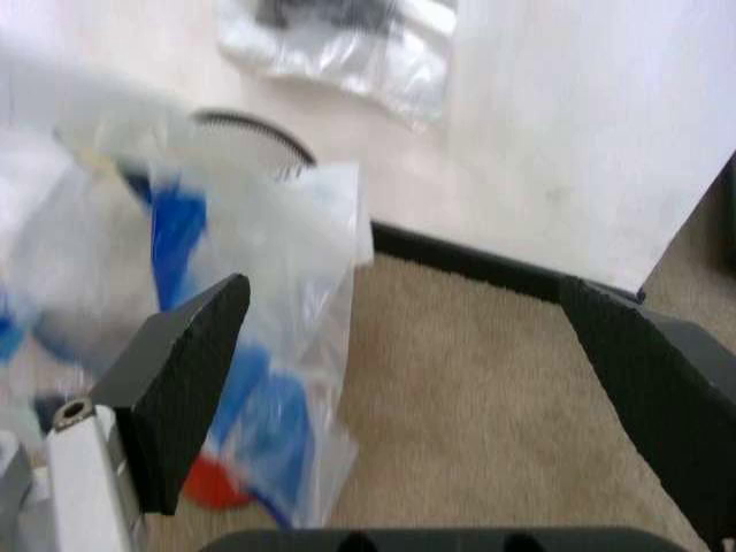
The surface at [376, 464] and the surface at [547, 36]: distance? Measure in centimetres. ~44 centimetres
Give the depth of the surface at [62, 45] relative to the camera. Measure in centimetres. ~59 centimetres
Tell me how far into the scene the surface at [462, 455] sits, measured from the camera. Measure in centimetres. ~48 centimetres
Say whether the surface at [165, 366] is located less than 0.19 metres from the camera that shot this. Yes
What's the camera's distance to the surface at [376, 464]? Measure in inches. ~19 inches
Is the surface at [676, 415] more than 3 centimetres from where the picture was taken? Yes
